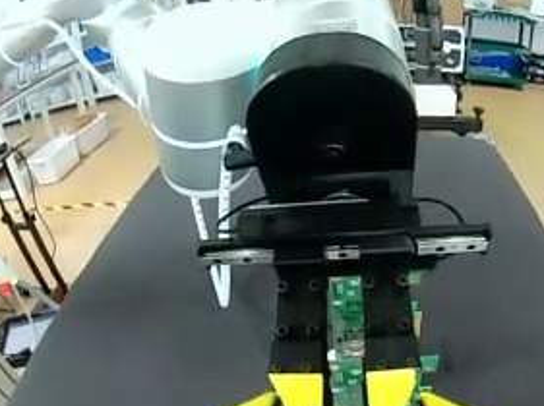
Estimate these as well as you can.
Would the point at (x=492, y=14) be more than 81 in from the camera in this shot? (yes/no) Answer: yes
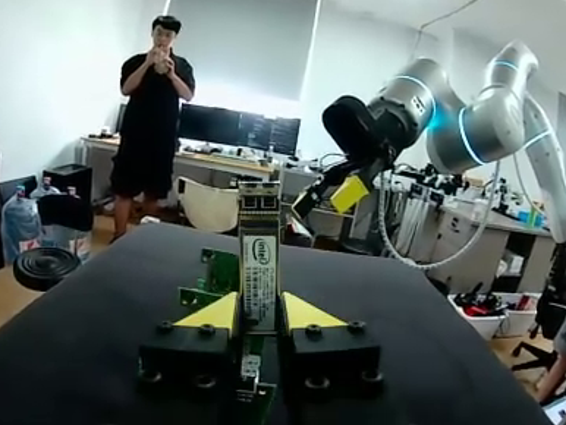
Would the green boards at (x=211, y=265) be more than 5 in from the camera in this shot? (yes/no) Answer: yes
